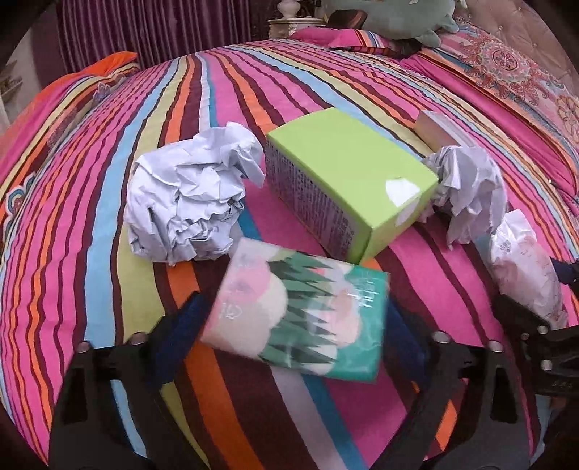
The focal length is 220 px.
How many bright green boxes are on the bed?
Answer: One
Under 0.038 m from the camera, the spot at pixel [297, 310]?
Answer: no
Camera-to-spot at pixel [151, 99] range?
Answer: 0.299 m
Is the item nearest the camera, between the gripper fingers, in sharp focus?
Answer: No, it's blurry
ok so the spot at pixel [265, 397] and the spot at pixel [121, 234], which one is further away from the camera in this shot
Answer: the spot at pixel [121, 234]
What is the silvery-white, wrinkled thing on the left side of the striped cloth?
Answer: A crumpled ball of paper or foil
